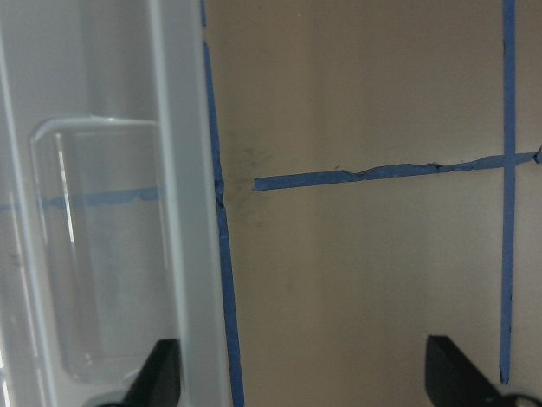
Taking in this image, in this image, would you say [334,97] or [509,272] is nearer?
[334,97]

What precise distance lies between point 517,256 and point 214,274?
25.7cm

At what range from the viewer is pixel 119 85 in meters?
0.29

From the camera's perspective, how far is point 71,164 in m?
0.30

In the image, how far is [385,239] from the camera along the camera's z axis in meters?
0.33

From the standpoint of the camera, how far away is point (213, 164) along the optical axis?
1.012 ft

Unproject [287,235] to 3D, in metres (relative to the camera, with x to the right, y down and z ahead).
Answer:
(0.014, 0.025, 0.322)

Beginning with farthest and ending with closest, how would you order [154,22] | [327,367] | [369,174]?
[327,367] → [369,174] → [154,22]

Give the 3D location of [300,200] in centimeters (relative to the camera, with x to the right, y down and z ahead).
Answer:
(2.4, -0.2, 31.8)

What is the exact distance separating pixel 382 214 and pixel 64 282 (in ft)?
0.85

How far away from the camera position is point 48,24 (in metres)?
0.28

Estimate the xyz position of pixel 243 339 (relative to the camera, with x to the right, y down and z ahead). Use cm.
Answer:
(-2.3, 11.3, 33.5)

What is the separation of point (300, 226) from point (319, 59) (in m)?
0.13

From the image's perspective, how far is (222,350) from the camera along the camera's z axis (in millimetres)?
335

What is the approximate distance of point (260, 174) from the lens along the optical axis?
31.2 cm

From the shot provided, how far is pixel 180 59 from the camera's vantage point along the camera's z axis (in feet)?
0.96

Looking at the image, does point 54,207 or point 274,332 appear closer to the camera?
point 54,207

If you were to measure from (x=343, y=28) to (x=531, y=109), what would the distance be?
0.547ft

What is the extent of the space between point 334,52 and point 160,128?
143mm

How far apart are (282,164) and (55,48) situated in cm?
18.5

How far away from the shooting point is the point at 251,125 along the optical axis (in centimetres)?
30.5

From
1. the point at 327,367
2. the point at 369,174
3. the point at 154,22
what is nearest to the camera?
the point at 154,22
